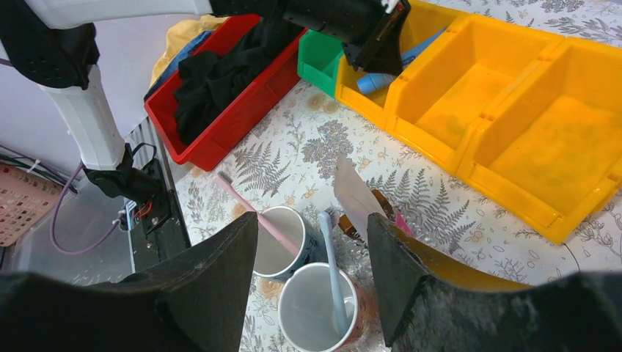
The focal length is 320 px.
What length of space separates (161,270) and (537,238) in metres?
0.374

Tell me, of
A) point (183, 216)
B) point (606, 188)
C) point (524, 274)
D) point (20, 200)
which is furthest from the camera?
point (20, 200)

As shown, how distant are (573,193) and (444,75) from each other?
0.213 meters

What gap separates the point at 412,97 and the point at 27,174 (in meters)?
0.986

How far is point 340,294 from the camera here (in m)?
0.313

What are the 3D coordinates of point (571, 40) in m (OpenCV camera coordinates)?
(0.271, -0.146, 0.330)

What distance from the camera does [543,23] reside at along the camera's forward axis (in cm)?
44.8

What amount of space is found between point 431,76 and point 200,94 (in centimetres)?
45.4

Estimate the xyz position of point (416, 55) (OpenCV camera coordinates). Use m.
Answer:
(0.153, -0.186, 0.473)

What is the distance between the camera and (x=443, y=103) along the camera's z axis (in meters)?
0.459

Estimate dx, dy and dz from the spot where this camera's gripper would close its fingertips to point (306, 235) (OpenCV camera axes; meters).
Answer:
(-0.008, 0.041, 0.189)

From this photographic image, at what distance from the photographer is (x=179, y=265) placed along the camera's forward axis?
8.4cm

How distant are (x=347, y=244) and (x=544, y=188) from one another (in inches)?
9.38

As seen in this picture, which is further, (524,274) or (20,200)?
(20,200)

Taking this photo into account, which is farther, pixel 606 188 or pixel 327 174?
pixel 327 174

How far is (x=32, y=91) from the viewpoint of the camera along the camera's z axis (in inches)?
28.63

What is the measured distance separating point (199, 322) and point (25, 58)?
439mm

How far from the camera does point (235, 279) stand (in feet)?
0.351

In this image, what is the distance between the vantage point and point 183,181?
2.192 feet

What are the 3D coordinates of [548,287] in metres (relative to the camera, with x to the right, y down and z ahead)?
(0.029, 0.013, 0.039)

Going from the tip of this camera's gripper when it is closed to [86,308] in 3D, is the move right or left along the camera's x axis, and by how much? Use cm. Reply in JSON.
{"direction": "left", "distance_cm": 3.0}

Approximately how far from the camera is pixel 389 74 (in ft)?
1.561

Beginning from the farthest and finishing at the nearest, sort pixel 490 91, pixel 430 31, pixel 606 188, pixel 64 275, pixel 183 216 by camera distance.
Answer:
pixel 64 275, pixel 183 216, pixel 430 31, pixel 490 91, pixel 606 188

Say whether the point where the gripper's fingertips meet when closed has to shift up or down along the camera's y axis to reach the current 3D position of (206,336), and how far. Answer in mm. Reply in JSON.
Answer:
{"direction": "down", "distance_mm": 22}

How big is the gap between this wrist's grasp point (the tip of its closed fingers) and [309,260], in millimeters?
206

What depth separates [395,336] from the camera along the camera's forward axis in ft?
0.321

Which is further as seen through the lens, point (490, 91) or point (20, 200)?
point (20, 200)
